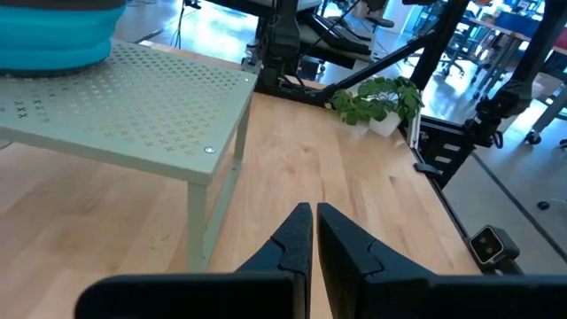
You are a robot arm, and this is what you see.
[request] Report the depth value at the spot at column 446, row 243.
[a] 0.817 metres
[b] 1.503 metres
[c] 0.242 metres
[d] 0.444 metres
[reply] d
[request] So how far is the spot at column 477, row 171 from the spot at column 431, row 245?
[a] 2.812 metres
[b] 1.355 metres
[c] 5.836 metres
[d] 12.115 metres
[reply] a
[request] Judging by depth only, is the spot at column 431, row 245 nearer to the viewer than the spot at column 541, row 190?
[a] Yes
[b] No
[reply] a
[request] Is the camera more than 2 metres away from the spot at column 477, row 81?
[a] No
[b] Yes
[reply] b
[request] Which has more distance from the camera: the spot at column 268, row 220 or the spot at column 477, row 171?
[a] the spot at column 477, row 171
[b] the spot at column 268, row 220
[reply] a
